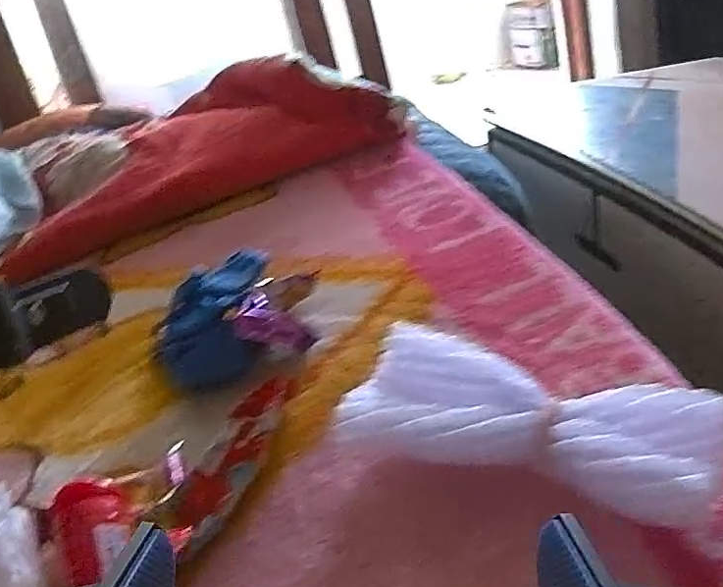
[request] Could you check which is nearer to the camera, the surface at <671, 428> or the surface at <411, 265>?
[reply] the surface at <671, 428>
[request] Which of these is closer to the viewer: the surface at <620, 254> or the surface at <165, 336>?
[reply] the surface at <165, 336>
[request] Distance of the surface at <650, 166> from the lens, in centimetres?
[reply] approximately 74.1 centimeters
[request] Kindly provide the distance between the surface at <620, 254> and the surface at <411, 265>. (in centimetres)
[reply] approximately 54.9 centimeters
